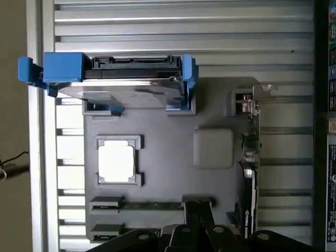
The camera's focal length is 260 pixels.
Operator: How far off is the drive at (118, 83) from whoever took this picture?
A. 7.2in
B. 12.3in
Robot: A
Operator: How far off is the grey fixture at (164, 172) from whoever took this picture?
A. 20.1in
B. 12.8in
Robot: B
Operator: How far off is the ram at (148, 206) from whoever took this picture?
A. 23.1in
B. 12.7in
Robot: B
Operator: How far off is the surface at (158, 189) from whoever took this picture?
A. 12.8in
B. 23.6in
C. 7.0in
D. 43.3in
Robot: A
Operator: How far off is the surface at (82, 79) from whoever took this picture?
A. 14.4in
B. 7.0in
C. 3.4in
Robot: B
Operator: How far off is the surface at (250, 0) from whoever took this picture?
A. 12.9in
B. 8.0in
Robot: A
